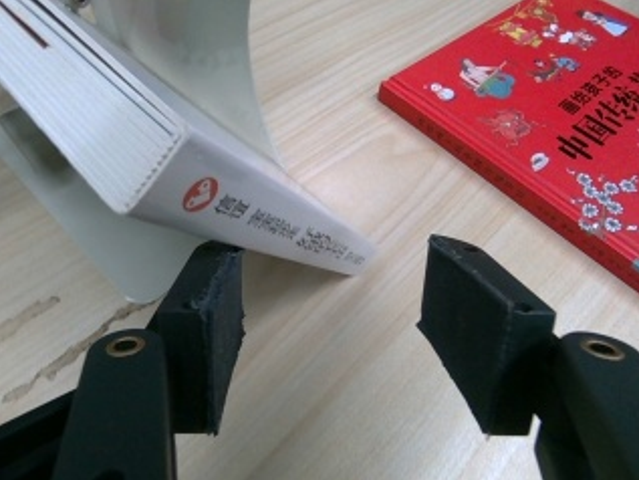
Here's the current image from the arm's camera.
Compare the depth of the spot at pixel x=178, y=321 and the spot at pixel x=625, y=234; which is closer to the camera?
Answer: That's the spot at pixel x=178, y=321.
Who's farther from the camera here, the spot at pixel x=265, y=295 or the spot at pixel x=327, y=204?
Answer: The more distant is the spot at pixel x=327, y=204.
What's the depth of the spot at pixel x=111, y=261 in this frame?
Answer: Somewhere near 172 millimeters.
Depth estimate for the spot at pixel x=15, y=251, please.
Answer: About 172 millimeters.
Does the spot at pixel x=357, y=349 sit beyond the 120 millimeters mark from the camera?
Answer: yes
How far from the spot at pixel x=327, y=204 is the spot at pixel x=15, y=251?
Answer: That's roughly 132 millimeters.
